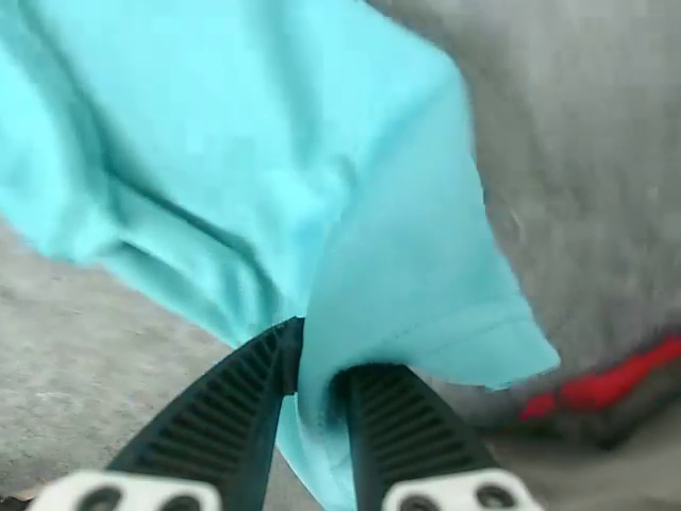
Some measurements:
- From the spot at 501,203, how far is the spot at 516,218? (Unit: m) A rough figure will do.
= 0.01
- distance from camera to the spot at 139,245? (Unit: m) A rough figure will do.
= 0.19
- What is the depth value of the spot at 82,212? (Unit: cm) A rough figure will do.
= 18
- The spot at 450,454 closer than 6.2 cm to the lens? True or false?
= false
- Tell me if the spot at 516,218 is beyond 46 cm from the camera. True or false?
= false
